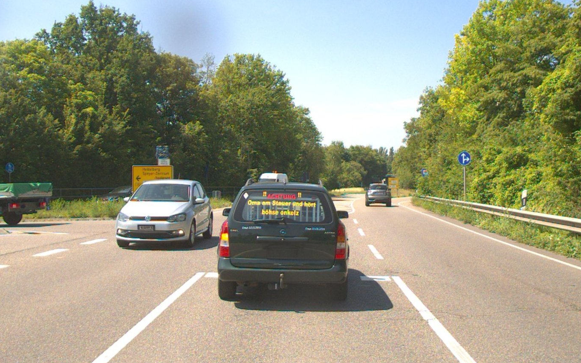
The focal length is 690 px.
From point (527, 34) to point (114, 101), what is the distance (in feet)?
107

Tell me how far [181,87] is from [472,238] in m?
49.8

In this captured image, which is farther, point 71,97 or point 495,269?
point 71,97

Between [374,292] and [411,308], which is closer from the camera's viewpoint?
[411,308]

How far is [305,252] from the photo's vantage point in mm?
8015

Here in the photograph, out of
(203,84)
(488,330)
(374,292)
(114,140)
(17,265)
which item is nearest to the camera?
(488,330)

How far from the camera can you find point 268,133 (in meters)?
78.3

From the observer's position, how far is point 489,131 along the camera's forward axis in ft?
120

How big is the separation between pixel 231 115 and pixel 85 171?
26.4 metres

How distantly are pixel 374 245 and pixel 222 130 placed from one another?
58.0 m

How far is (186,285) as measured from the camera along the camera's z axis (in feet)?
32.1

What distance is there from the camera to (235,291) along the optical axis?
8.56m

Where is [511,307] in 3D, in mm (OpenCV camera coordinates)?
(2683, 1460, 8271)

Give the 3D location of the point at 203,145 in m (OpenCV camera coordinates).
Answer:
(-7.81, -3.10, 62.58)

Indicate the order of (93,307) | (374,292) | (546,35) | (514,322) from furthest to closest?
(546,35)
(374,292)
(93,307)
(514,322)

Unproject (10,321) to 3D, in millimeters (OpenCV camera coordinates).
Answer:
(-2898, 1385, 7235)

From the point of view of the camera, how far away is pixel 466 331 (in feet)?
23.3

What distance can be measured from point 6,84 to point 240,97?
31.9m

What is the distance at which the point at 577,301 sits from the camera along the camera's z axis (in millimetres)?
8808

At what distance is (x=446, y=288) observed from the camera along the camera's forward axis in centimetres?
975

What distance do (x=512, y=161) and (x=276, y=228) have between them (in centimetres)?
2379

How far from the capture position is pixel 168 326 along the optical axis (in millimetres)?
7064

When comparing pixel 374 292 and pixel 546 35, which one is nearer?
pixel 374 292
